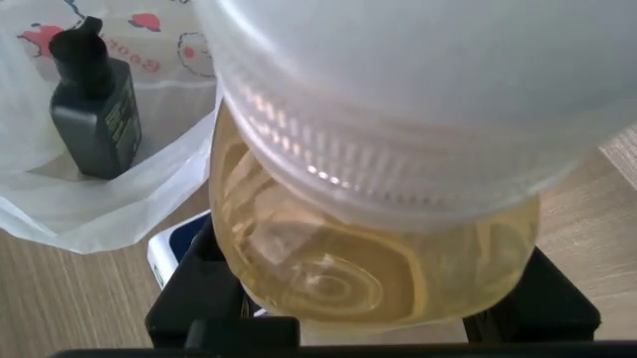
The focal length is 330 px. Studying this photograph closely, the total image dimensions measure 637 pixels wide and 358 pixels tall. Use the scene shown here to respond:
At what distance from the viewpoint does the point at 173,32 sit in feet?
1.20

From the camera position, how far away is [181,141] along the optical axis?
10.93 inches

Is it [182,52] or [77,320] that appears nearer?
[77,320]

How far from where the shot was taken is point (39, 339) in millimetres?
234

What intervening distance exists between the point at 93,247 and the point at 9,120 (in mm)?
126

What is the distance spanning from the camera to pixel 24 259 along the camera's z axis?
25.2cm

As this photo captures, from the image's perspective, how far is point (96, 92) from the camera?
22.6cm

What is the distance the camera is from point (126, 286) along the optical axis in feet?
0.88

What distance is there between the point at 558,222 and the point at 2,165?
0.49 m

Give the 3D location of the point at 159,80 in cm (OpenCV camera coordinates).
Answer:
(-18.2, -11.3, 37.0)

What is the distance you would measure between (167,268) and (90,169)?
122 mm

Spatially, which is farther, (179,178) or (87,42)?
(179,178)

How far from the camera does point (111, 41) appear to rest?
13.85 inches

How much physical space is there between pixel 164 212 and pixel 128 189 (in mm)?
51

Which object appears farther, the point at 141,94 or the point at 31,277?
the point at 141,94

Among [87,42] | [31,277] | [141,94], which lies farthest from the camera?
[141,94]

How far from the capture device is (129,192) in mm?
270

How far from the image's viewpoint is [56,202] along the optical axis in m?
0.24

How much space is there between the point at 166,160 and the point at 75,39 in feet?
0.35

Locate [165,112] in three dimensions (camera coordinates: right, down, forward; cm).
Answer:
(-16.8, -7.3, 35.6)

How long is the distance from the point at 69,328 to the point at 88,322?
12mm

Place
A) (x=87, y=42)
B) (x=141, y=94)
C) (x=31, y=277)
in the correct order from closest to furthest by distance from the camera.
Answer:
1. (x=87, y=42)
2. (x=31, y=277)
3. (x=141, y=94)

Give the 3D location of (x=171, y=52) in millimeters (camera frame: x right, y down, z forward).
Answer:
(-172, -149, 380)
